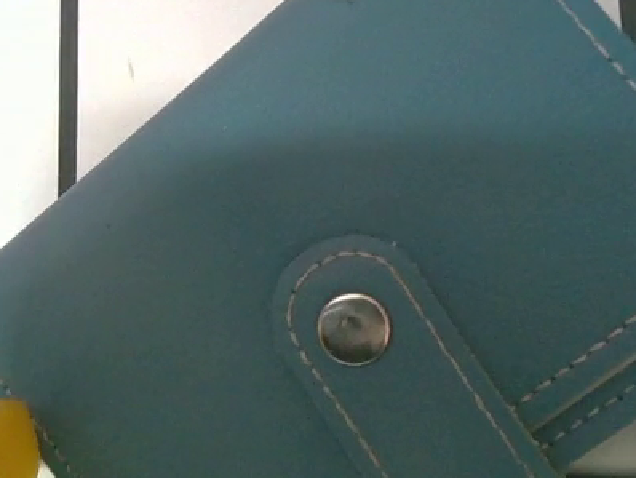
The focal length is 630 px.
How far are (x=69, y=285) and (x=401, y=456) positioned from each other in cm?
5.1

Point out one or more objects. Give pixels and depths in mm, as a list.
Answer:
- teal square (361, 239): 80 mm

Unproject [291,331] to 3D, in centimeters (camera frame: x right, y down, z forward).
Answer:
(-0.3, 1.2, 8.2)

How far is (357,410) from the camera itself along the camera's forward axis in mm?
82

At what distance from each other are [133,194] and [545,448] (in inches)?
2.52

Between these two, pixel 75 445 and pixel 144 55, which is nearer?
pixel 75 445

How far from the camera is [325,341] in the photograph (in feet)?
0.27

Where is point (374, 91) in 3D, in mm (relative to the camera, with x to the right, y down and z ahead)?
(7, -19, 79)

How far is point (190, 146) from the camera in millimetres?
84

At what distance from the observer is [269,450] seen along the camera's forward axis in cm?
8.7

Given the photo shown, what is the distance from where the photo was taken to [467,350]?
78 mm

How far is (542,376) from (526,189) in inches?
0.93

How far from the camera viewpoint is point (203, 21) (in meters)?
0.11

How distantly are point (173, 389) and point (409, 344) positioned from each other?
0.03m

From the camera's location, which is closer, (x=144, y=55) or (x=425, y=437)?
(x=425, y=437)

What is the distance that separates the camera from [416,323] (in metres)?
0.08

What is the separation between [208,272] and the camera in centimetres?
8.6

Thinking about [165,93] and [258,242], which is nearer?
[258,242]
